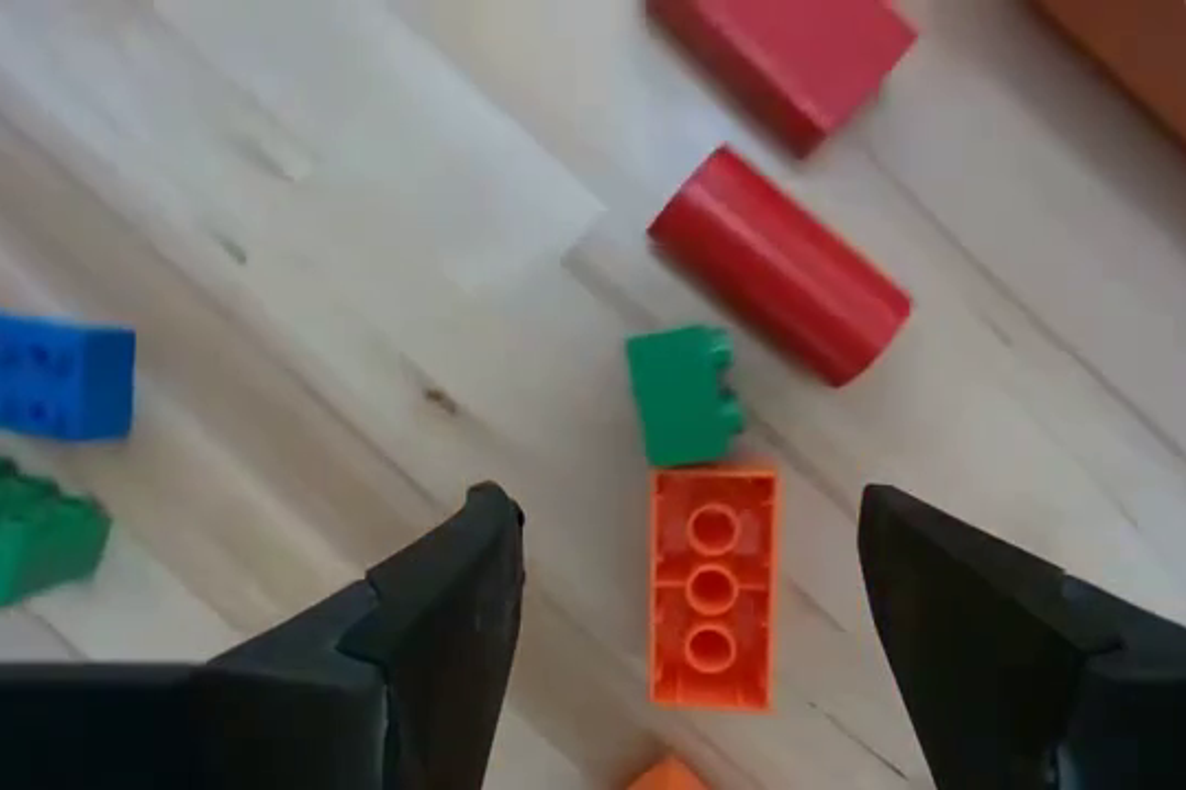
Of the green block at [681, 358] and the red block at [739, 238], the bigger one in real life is the red block.
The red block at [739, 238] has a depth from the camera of 16 cm.
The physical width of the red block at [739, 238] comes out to 3 cm.
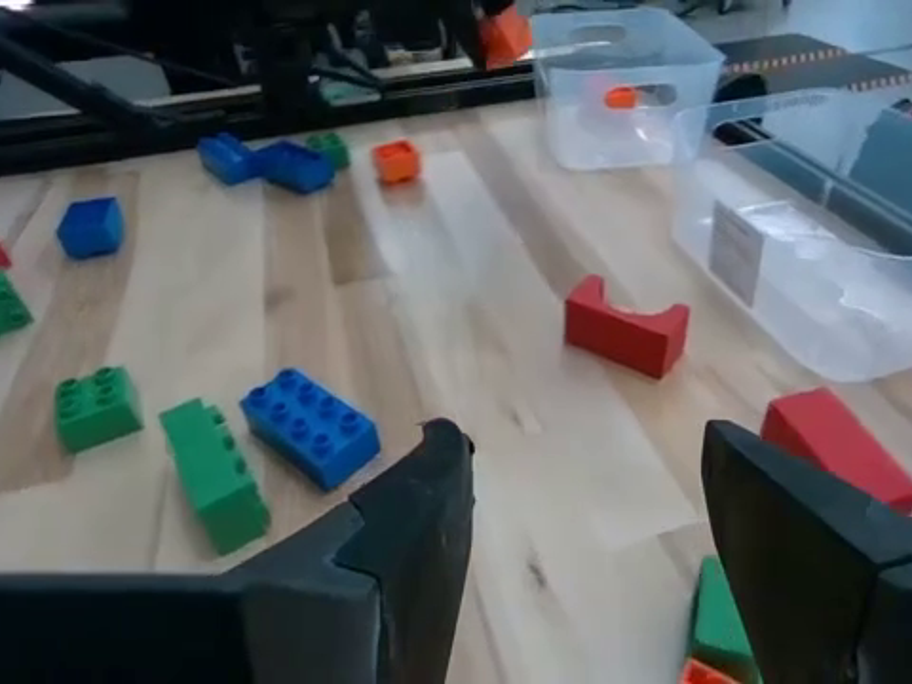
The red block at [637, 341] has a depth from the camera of 32 cm.
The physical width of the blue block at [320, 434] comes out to 3 cm.
